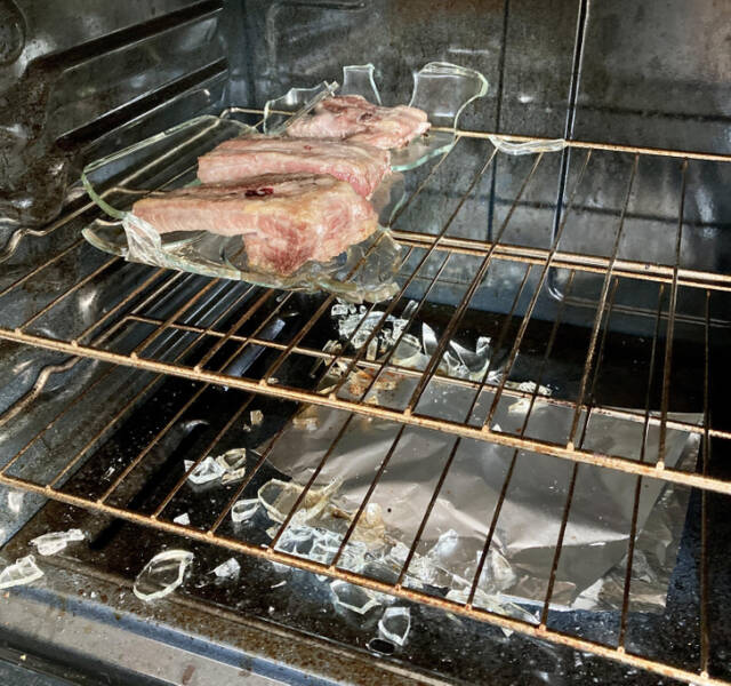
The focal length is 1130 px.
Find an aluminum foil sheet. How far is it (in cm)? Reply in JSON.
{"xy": [519, 508], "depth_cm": 81.4}
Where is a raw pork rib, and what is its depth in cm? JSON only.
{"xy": [270, 217], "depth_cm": 74.8}
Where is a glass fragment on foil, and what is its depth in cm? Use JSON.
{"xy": [288, 497], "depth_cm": 82.2}
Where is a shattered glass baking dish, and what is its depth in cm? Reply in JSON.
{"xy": [214, 248], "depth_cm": 77.8}
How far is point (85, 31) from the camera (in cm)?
77.3
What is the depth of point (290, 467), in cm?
85.9
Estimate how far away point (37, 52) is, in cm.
73.5
